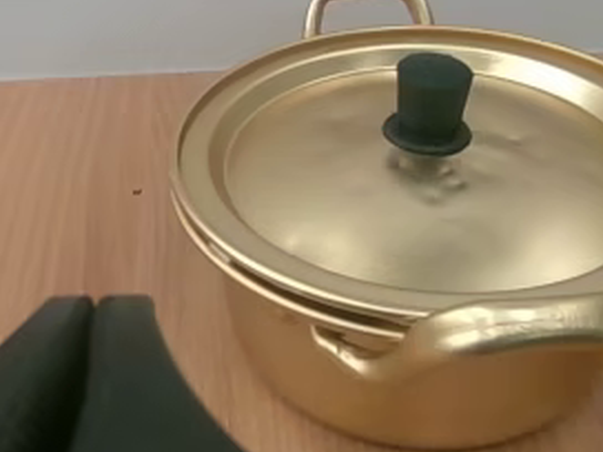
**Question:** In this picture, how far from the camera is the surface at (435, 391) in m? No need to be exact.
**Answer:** 0.25

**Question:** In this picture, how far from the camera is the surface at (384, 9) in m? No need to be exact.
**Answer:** 0.47

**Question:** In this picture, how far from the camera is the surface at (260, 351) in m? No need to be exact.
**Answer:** 0.28

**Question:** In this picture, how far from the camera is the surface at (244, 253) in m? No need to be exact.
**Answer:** 0.25

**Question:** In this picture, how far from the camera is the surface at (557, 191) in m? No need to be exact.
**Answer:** 0.27

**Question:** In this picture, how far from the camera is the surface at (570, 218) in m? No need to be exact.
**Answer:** 0.26

